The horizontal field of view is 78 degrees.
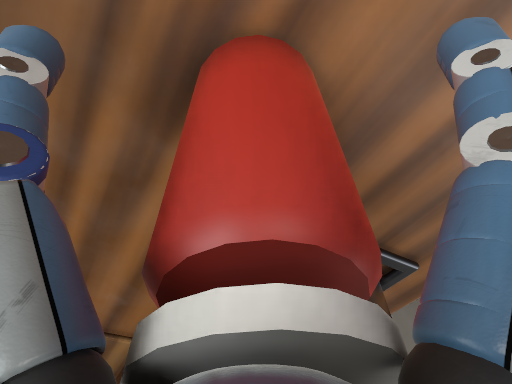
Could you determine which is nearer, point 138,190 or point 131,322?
point 138,190

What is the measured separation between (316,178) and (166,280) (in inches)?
1.71

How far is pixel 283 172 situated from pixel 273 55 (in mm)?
79

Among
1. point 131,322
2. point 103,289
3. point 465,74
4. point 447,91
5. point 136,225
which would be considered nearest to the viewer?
point 465,74

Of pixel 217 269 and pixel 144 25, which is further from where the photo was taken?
pixel 144 25

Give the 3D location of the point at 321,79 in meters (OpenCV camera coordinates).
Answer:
(0.034, -0.059, 0.166)

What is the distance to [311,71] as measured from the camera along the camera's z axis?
0.158m

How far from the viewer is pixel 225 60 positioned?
0.134 meters

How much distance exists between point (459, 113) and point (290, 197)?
0.174 ft

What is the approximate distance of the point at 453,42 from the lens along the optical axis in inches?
3.83

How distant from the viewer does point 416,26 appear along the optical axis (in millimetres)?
149

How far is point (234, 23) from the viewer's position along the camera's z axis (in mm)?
147

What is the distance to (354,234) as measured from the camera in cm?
7.1

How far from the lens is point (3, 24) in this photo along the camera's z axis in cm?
14.5

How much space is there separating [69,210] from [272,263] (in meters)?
0.210

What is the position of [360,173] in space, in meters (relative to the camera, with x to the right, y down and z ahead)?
(0.070, -0.012, 0.210)

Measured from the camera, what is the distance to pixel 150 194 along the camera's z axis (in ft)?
0.719

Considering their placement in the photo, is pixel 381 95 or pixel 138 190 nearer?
pixel 381 95

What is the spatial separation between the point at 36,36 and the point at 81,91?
0.076 meters

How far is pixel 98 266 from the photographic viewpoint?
27.6 cm

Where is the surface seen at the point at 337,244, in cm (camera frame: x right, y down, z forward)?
(1.8, 1.2, 6.9)

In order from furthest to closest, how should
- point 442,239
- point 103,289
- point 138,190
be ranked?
point 103,289 > point 138,190 > point 442,239

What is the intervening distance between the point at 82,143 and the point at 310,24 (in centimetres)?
14.6
